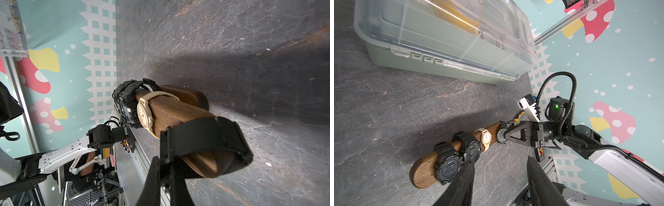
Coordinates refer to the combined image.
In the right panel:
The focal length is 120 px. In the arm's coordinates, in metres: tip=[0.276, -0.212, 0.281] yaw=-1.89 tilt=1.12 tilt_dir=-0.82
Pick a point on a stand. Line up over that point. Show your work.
Stand: at (423, 171)
Going straight down, the gripper lands at: (431, 162)
Offset right in the picture ≈ -0.008 m
Offset up in the picture ≈ -0.014 m
Picture right, in the arm's axes = (cos(yaw), sin(yaw)) = (cos(-1.89), sin(-1.89)) = (-0.314, -0.949)
Picture up, in the arm's axes = (-sin(yaw), cos(yaw)) = (0.949, -0.314)
Move = offset right · picture right + offset up · picture up = -0.008 · (-0.314, -0.949) + (-0.014) · (0.949, -0.314) = (-0.011, 0.012) m
New position = tip + move = (0.276, -0.212) + (-0.011, 0.012) = (0.265, -0.200) m
Distance to move = √((-0.011)² + 0.012²) = 0.016 m
Lined up before the move (within 0.02 m)? 0.016 < 0.02, so yes
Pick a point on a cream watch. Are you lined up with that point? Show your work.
Cream watch: at (485, 137)
Going straight down, the gripper lands at: (431, 162)
Offset right in the picture ≈ 0.120 m
Offset up in the picture ≈ 0.052 m
Picture right, in the arm's axes = (cos(yaw), sin(yaw)) = (cos(-1.89), sin(-1.89)) = (-0.314, -0.949)
Picture up, in the arm's axes = (-sin(yaw), cos(yaw)) = (0.949, -0.314)
Move = offset right · picture right + offset up · picture up = 0.120 · (-0.314, -0.949) + 0.052 · (0.949, -0.314) = (0.012, -0.130) m
New position = tip + move = (0.276, -0.212) + (0.012, -0.130) = (0.288, -0.342) m
Distance to move = √(0.012² + (-0.130)²) = 0.131 m
Lined up (within 0.02 m)? 0.131 ≥ 0.02, so no
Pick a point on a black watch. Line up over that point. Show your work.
Black watch: at (501, 136)
Going straight down, the gripper lands at: (431, 162)
Offset right in the picture ≈ 0.181 m
Offset up in the picture ≈ 0.060 m
Picture right, in the arm's axes = (cos(yaw), sin(yaw)) = (cos(-1.89), sin(-1.89)) = (-0.314, -0.949)
Picture up, in the arm's axes = (-sin(yaw), cos(yaw)) = (0.949, -0.314)
Move = offset right · picture right + offset up · picture up = 0.181 · (-0.314, -0.949) + 0.060 · (0.949, -0.314) = (0.000, -0.191) m
New position = tip + move = (0.276, -0.212) + (0.000, -0.191) = (0.276, -0.403) m
Distance to move = √(0.000² + (-0.191)²) = 0.191 m
Lined up before the move (within 0.02 m)? 0.191 ≥ 0.02, so no
